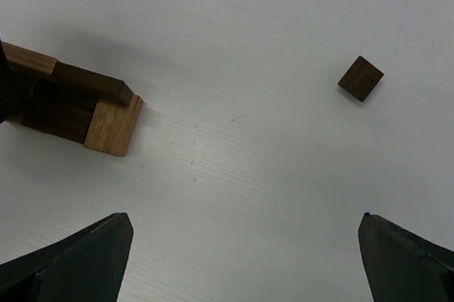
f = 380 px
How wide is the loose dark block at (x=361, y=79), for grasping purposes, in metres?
roughly 0.030 m
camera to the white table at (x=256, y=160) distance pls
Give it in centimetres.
roughly 36.4 cm
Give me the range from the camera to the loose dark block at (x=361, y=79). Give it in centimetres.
roughly 35.6 cm
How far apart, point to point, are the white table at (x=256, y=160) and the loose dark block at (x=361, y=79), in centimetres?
roughly 12.4 cm
